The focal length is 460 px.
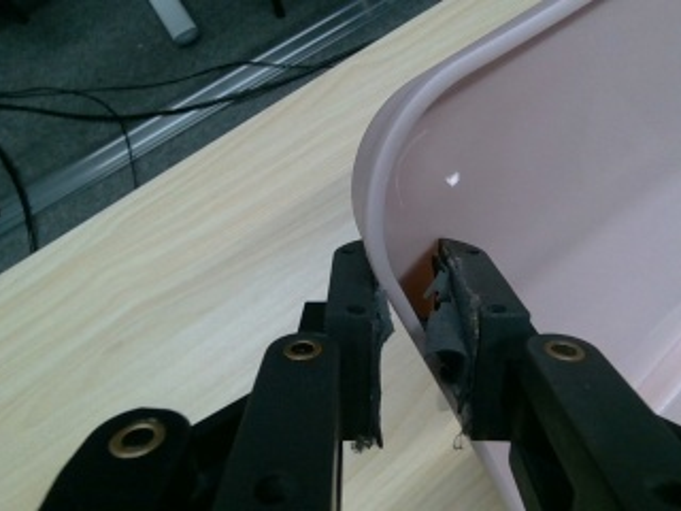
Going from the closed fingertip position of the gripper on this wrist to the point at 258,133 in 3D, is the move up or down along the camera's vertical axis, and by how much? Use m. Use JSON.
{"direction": "up", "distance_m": 0.103}

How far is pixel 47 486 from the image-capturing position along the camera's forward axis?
301mm

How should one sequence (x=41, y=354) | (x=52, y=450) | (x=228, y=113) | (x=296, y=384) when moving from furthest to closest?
(x=228, y=113) > (x=41, y=354) > (x=52, y=450) > (x=296, y=384)

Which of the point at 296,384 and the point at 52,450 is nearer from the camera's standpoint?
the point at 296,384

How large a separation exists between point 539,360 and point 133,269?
327mm

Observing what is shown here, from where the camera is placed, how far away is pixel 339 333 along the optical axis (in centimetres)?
8.0

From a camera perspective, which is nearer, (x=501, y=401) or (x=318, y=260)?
(x=501, y=401)

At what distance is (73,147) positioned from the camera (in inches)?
46.59

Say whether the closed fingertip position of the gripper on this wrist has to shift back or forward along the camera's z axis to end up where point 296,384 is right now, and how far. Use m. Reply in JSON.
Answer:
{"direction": "back", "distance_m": 0.048}

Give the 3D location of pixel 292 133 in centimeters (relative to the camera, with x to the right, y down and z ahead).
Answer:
(-3.6, -9.4, 35.8)

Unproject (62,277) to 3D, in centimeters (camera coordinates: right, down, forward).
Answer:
(-20.3, 1.6, 34.8)

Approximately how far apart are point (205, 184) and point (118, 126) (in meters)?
0.983

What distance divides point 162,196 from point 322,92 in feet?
0.484

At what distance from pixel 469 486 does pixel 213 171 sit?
278 mm

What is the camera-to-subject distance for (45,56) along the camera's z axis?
129.4 centimetres

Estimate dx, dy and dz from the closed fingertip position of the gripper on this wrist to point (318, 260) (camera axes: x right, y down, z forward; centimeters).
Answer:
(-3.1, -0.4, 20.8)

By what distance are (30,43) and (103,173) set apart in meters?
0.508

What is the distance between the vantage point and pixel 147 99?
1201 mm

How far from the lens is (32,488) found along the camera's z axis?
0.989 ft

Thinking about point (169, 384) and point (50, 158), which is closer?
point (169, 384)

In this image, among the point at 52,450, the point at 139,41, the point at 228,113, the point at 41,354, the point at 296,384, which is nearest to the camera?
the point at 296,384

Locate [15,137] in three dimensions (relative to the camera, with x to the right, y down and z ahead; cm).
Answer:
(-82.7, -30.2, 121.8)

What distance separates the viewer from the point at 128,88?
122.0cm

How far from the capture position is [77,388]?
1.044ft

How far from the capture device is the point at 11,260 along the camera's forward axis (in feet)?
3.641

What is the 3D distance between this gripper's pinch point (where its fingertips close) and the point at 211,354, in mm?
230

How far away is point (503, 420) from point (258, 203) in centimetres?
28.6
